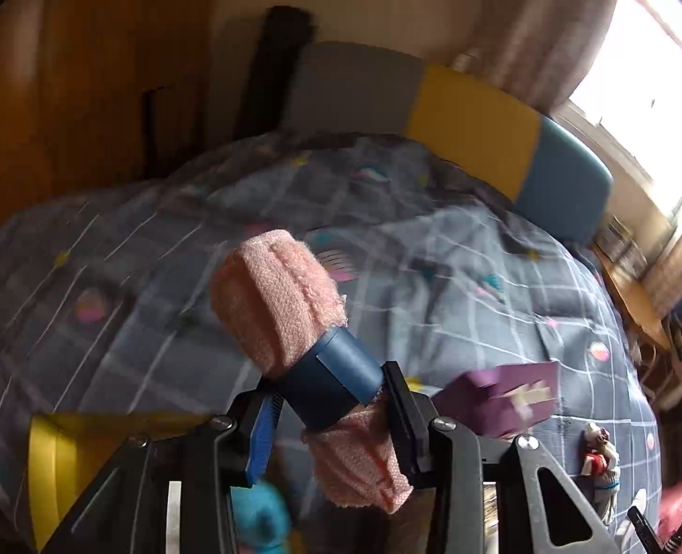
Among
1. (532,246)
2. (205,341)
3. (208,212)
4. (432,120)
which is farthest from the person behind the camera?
(432,120)

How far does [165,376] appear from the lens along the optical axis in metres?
0.270

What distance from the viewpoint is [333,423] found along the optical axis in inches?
3.81

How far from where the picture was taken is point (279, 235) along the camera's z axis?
4.31 inches

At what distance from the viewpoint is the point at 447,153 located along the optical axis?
2.438 ft

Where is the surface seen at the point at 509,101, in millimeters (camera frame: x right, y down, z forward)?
(505, -531, 641)

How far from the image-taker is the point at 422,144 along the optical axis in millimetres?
746

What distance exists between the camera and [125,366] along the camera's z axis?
0.849 feet

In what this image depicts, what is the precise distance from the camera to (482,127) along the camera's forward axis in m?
0.687

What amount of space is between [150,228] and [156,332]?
21.9 centimetres

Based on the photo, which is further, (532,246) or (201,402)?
(532,246)

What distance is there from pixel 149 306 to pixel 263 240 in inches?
12.01

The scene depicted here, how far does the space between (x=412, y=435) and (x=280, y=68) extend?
3.341 feet

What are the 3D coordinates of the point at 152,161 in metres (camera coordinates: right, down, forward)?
(-0.714, -0.454, 0.870)

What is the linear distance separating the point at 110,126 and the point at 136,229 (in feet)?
1.872

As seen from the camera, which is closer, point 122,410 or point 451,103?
point 122,410

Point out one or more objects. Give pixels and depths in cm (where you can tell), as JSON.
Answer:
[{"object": "purple cardboard box", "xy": [503, 400], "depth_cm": 18.2}, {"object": "smooth dark blue paper band", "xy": [333, 376]}, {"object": "rolled pink towel", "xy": [286, 301], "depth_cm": 9.7}, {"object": "grey quilt", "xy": [479, 263], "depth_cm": 52.5}]

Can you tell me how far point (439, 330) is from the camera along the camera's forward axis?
15.73 inches
